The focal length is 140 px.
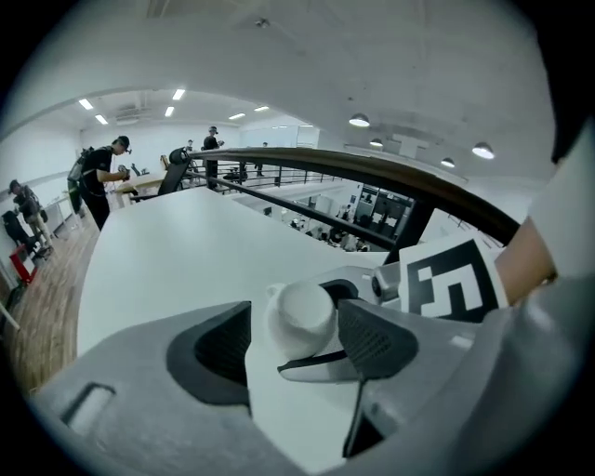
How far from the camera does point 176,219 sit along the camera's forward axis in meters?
0.424

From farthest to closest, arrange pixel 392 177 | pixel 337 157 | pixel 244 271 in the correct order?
pixel 337 157
pixel 392 177
pixel 244 271

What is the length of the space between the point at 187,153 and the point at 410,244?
1885mm

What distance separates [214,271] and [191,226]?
247 millimetres

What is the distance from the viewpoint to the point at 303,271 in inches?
11.74

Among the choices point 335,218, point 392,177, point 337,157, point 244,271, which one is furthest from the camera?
point 335,218

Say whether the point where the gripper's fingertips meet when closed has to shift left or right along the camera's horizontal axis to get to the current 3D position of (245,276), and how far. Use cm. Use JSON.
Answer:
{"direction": "left", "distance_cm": 11.0}

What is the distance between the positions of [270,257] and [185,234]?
27.9 cm

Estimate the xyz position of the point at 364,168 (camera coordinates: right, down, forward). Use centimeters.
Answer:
(19.3, -19.0, 35.4)

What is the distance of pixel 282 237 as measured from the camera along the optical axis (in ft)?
1.325

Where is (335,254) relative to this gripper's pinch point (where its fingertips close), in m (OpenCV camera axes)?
(0.093, -0.004, 0.251)

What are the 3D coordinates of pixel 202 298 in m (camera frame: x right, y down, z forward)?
(-0.164, 0.111, 0.205)

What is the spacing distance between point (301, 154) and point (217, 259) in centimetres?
42.7

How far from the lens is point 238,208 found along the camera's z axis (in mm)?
553

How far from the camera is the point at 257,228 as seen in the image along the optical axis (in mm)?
434

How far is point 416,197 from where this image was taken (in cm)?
30.1

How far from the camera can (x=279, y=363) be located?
14.3 cm

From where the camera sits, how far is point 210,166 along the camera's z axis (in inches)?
38.96

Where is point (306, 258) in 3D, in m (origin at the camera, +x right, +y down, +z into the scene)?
(0.023, 0.057, 0.334)

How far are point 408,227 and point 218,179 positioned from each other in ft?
3.790

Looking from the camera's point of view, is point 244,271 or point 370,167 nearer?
point 244,271

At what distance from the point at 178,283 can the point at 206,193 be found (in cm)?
64.2

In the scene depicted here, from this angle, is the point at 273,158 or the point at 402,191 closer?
the point at 402,191

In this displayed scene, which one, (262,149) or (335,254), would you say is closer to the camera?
(335,254)

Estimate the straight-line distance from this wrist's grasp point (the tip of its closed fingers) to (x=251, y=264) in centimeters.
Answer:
21.7

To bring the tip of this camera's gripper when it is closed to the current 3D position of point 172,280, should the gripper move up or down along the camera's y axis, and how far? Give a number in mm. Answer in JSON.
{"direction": "down", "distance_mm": 37}

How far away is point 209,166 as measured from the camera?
0.987m
